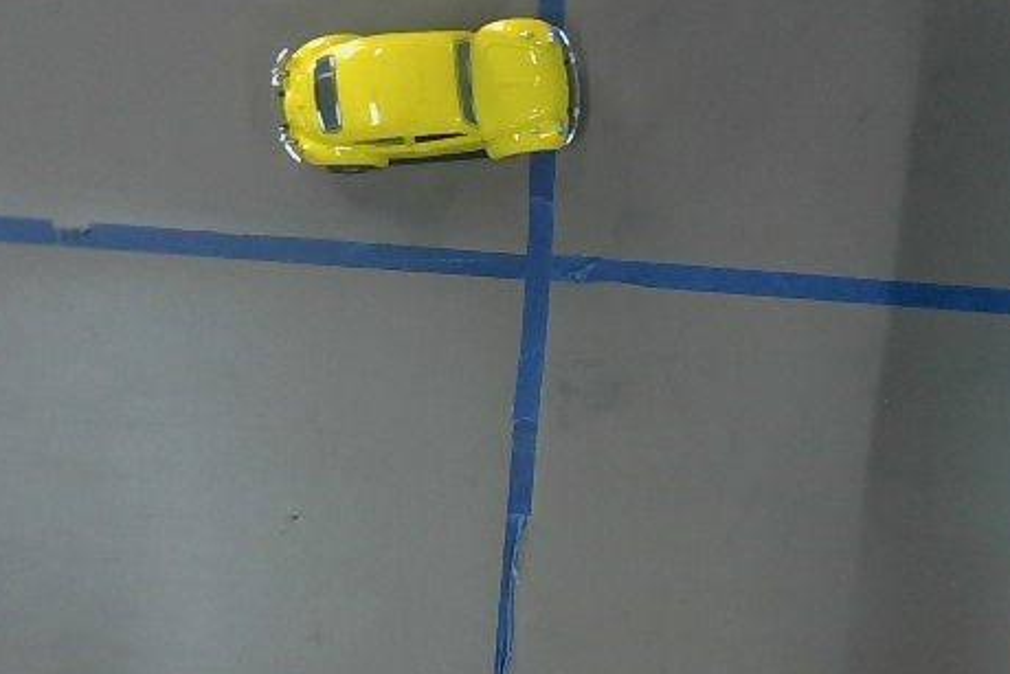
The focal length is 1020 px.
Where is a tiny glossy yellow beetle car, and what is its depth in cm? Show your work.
Pixel: (363, 102)
Edges: (275, 109), (577, 81)
Apparent size = sqrt((577 - 275)^2 + (109 - 81)^2) = 303 px
Actual size ≈ 11.4 cm
Depth = focal length * actual size / apparent size = 1020 * 11.4 / 303 = 38.4 cm
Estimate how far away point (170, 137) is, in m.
0.394
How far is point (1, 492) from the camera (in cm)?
41.8
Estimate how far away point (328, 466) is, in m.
0.421
